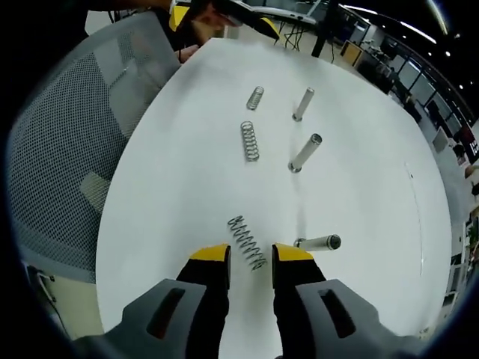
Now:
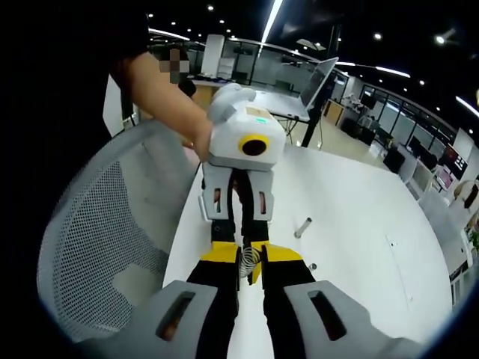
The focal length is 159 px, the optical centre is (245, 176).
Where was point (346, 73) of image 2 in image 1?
[367, 20]
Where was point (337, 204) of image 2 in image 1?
[350, 108]
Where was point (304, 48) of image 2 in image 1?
out of view
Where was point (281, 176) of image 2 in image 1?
[282, 72]
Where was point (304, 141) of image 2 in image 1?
[314, 52]
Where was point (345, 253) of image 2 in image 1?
[361, 160]
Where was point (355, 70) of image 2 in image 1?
[378, 19]
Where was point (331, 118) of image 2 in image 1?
[348, 58]
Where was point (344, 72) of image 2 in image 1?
[365, 18]
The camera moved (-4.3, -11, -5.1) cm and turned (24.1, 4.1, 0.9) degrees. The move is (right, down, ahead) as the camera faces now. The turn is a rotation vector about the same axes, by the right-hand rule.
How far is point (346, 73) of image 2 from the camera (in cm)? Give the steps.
In image 1: (367, 20)
Lens distortion: too large to triangulate
Estimated depth ≈ 406.2 cm
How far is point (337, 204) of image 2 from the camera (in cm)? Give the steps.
In image 1: (350, 108)
Lens distortion: too large to triangulate
Estimated depth ≈ 39.8 cm
